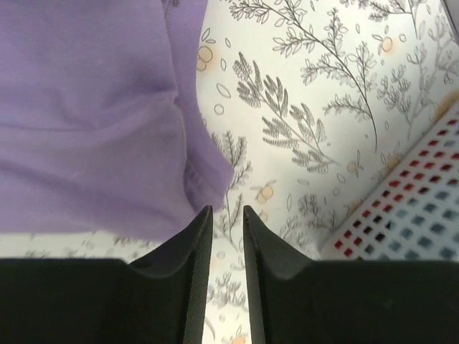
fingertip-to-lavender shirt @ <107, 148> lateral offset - 7 cm to the left.
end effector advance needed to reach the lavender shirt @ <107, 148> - 3 cm.
